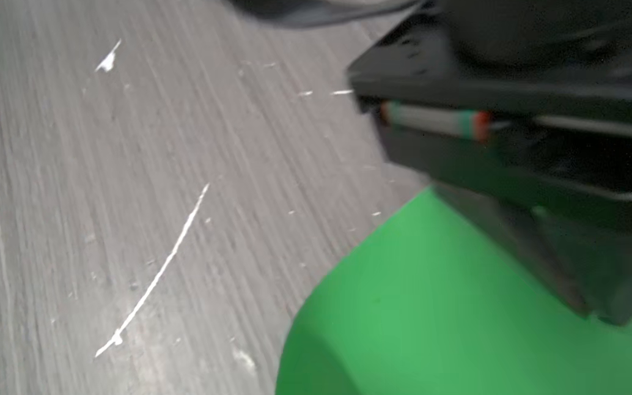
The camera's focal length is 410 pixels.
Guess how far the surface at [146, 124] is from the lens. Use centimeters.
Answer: 19.6 cm
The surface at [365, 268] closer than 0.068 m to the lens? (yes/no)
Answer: no
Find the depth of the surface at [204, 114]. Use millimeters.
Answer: 196 mm
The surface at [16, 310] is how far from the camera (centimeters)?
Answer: 16.1 cm
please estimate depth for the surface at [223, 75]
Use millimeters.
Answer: 204 mm
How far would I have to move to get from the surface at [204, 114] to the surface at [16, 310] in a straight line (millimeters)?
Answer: 115 mm
